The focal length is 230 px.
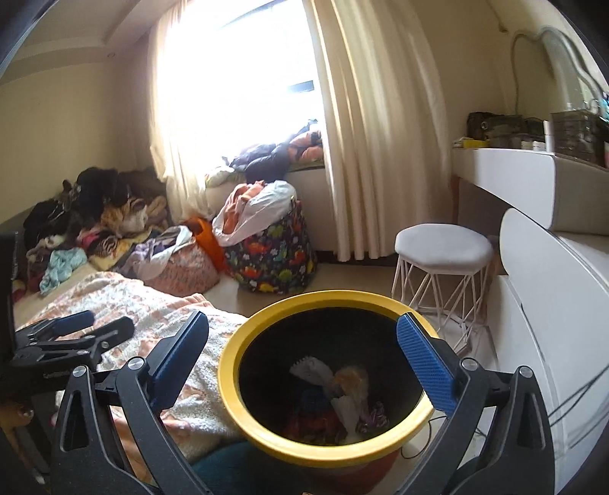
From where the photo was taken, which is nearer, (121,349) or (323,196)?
(121,349)

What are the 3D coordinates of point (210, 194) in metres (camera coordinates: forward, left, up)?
(1.776, 0.755, 0.461)

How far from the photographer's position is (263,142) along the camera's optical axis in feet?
5.22

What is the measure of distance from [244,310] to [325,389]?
955mm

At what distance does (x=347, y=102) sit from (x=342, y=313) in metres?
1.10

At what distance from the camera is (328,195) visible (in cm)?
137.5

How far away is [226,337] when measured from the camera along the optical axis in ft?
1.14

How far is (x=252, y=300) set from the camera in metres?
1.34

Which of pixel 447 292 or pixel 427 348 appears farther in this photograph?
pixel 447 292

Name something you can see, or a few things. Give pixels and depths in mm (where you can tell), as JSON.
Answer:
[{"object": "white worktop", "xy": [506, 168]}, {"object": "dinosaur-print bag", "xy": [274, 255], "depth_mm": 1213}, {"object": "curtains", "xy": [365, 126], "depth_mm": 1038}, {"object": "white stool", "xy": [442, 248], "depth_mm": 627}, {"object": "yellow-rimmed bin", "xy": [228, 385], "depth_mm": 218}]

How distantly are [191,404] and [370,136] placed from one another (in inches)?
48.95

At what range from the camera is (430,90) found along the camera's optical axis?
83.1 cm

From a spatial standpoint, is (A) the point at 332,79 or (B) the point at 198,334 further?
(A) the point at 332,79

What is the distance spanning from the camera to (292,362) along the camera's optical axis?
1.232 ft

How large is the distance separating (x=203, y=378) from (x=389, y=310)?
282 millimetres

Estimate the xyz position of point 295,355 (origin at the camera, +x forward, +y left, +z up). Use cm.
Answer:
(37.5, 1.3, -18.1)

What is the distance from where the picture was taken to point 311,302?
367 mm

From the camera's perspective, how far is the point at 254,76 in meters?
1.90
